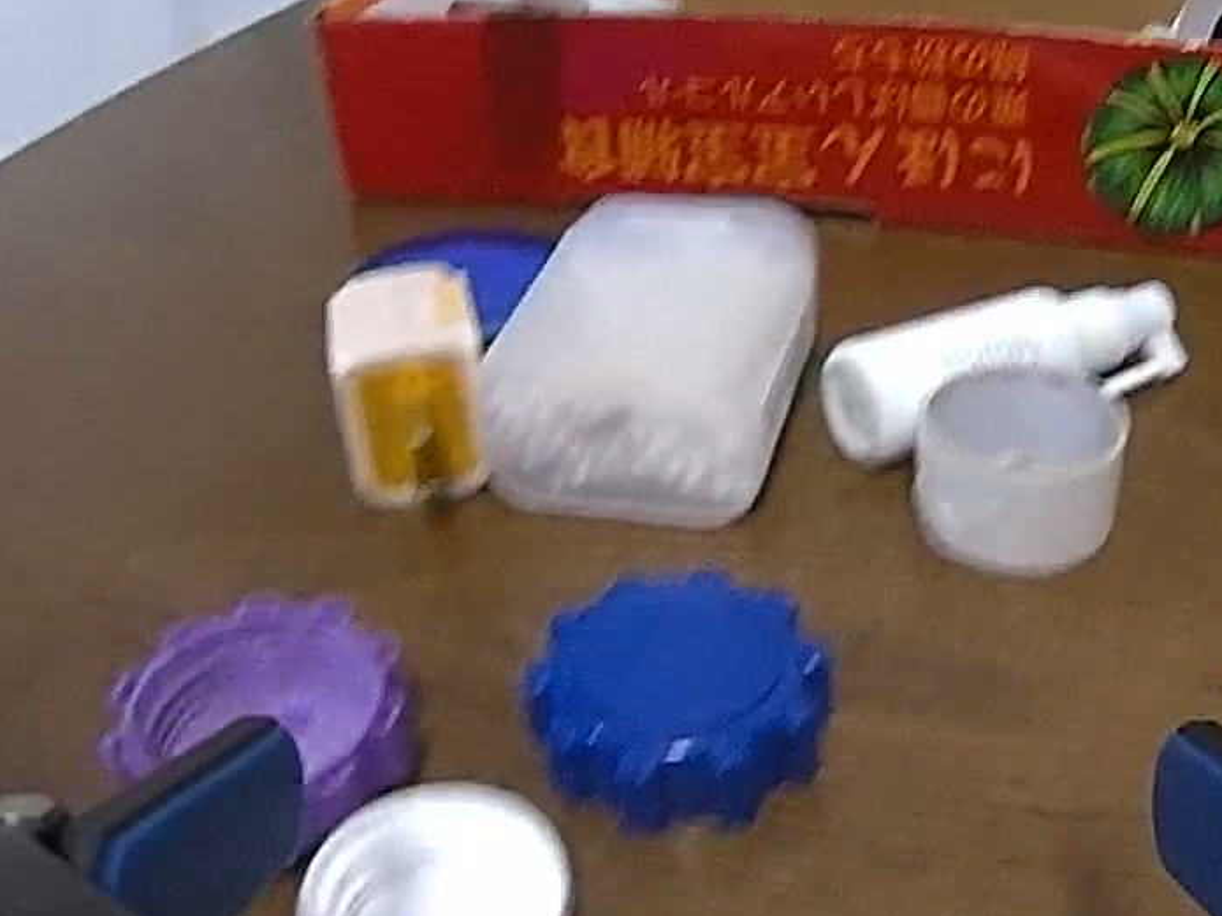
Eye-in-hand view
- Would the white cup-shaped cap at (1022,470) survive a crop that discards the right half of the image? Return JSON.
- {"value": "no"}
- Turn the image a quarter turn anticlockwise: which of the white spray bottle at (996,350) or the white screw cap at (436,913) is then nearer the right-hand edge? Return JSON.
- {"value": "the white screw cap"}
- If someone behind the camera can't find the yellow-white square block at (407,391), should I say check to the right or left of the white cup-shaped cap at (1022,470)? Return JSON.
- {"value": "left"}
- With fake shallow focus locked on the nearest part of the scene, which of the white spray bottle at (996,350) or the white screw cap at (436,913) would look softer? Return JSON.
- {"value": "the white spray bottle"}
- Pushed sideways the long way to the frame's border, which border does the yellow-white square block at (407,391) hit, left or right? Return JSON.
- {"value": "right"}
